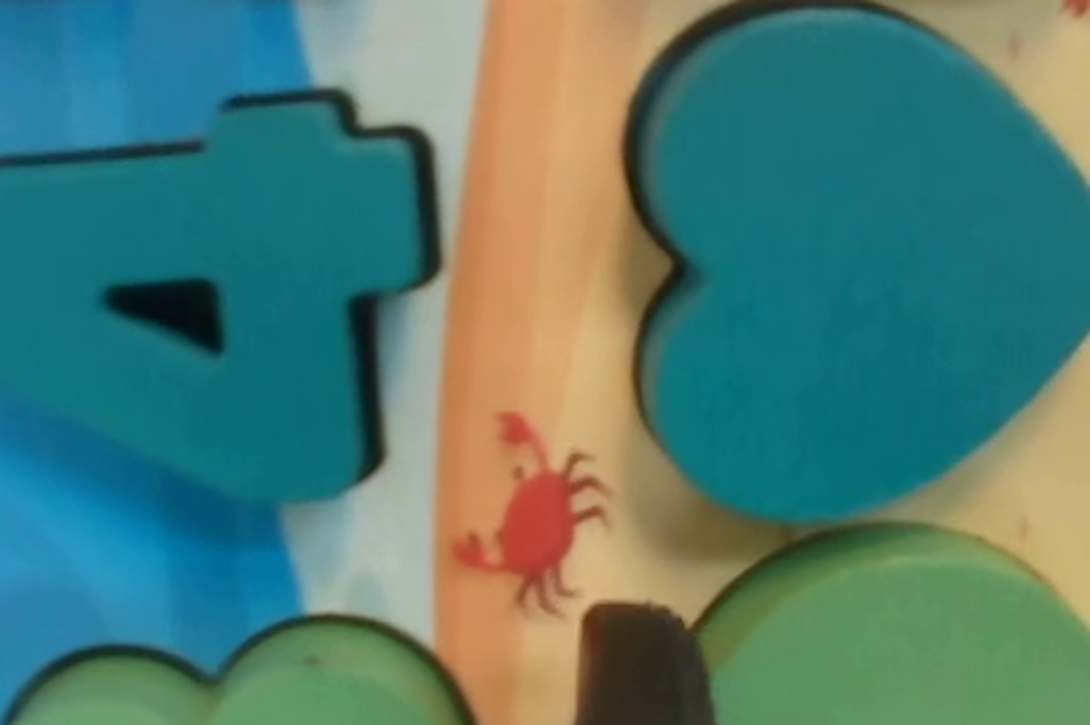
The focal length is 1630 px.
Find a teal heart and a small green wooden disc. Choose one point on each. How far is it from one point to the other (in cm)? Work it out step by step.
Teal heart: at (895, 253), depth ≈ 11.5 cm
Small green wooden disc: at (924, 718), depth ≈ 12.1 cm
Difference in the image plane ≈ 3.4 cm
Depth difference = 12.1 − 11.5 = 0.6 cm
Distance = √(difference in the image plane² + depth difference²) = √(3.4² + 0.6²) = 3.5 cm
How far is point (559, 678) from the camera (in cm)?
12.7
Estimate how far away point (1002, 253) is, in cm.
11.5
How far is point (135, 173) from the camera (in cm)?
11.3
